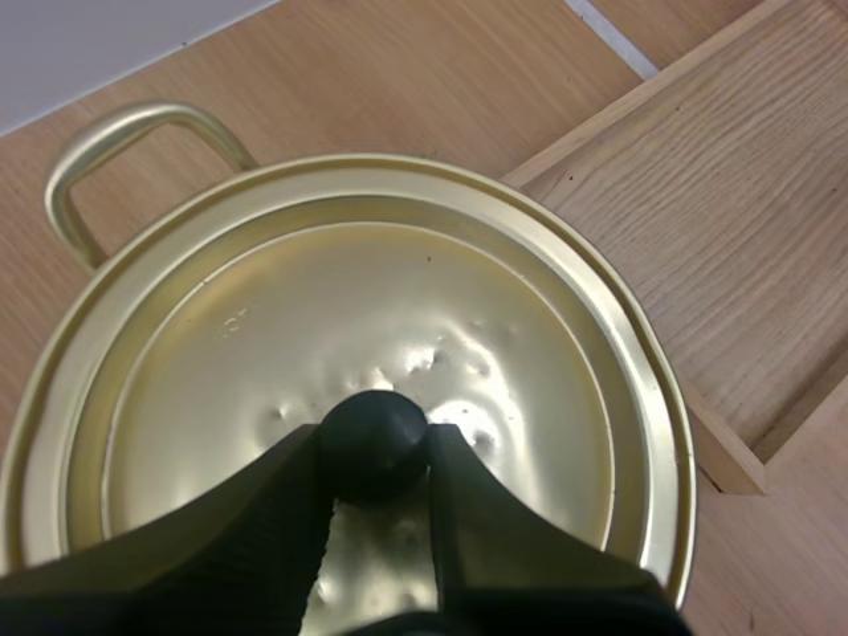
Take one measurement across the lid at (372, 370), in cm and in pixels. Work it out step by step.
Physical size ≈ 16.2 cm
Edge pixels: (45, 354), (675, 386)
Size in pixels = √((675 - 45)² + (386 - 354)²) = 631 px
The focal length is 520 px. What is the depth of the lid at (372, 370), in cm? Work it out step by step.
Depth = focal length · physical size / size in pixels = 520 · 16.2 / 631 = 13.4 cm
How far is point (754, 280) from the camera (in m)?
0.237
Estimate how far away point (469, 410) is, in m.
0.136
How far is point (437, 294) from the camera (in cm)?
14.3
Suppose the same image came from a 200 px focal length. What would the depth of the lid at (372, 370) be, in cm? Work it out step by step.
Depth = focal length · physical size / size in pixels = 200 · 16.2 / 631 = 5.1 cm
